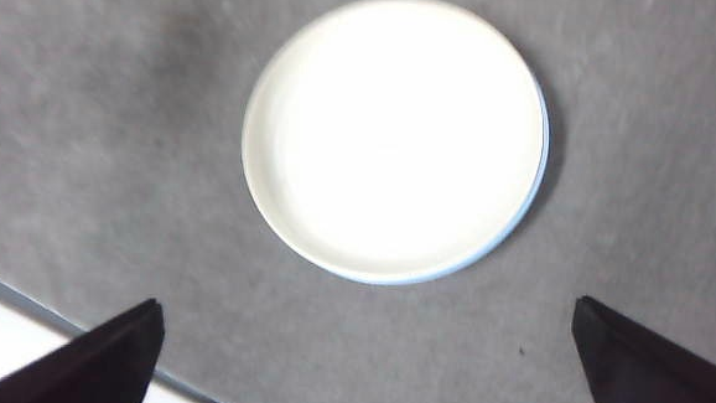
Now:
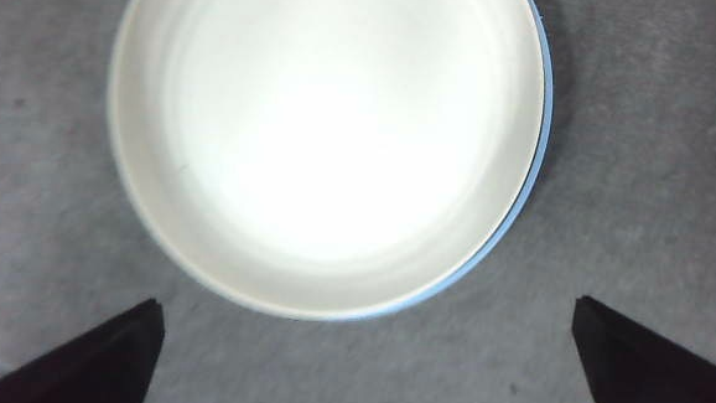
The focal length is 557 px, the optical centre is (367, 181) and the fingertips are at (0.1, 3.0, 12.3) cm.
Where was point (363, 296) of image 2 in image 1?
[401, 268]
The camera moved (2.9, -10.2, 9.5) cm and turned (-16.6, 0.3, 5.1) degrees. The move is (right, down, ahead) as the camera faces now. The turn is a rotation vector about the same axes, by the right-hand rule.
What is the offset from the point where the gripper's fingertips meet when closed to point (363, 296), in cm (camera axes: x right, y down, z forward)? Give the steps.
In image 1: (401, 268)
Lens distortion: small
Corrected for the turn = (401, 268) rotated by (16.6, -0.3, -5.1) degrees = (398, 102)
Shift in y = 102 - 296 = -194 px
Pixels from centre = 102 - 181 = -79 px
Depth = (focal length · move down - pixels from centre · move ahead) / shift = (557 · (-10.2) - (-79) · 9.5) / (-194) = (-5681.4 - (-750.5)) / (-194) = -4930.9 / (-194) = 25.4 cm
Right of the camera = (x - centre x) · depth / focal length = (363 - 367) · 25.4 / 557 = -0.2 cm
Down from the camera = (y - centre y) · depth / focal length = (296 - 181) · 25.4 / 557 = 5.2 cm
From the fingertips = (right, down, depth) - fingertips = (-0.2, 5.2, 25.4) - (0.1, 3.0, 12.3) = (-0.3, 2.2, 13.1) cm
Between the fingers? no
